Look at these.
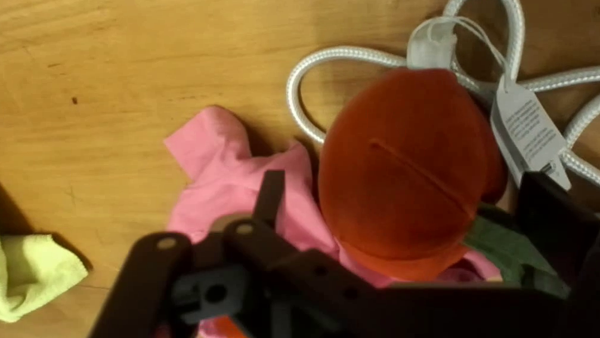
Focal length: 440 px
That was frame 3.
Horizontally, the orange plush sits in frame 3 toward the right.
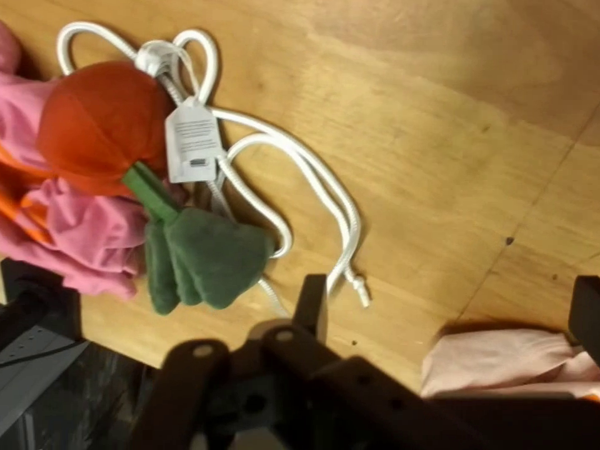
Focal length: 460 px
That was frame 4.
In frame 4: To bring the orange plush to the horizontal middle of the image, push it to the right.
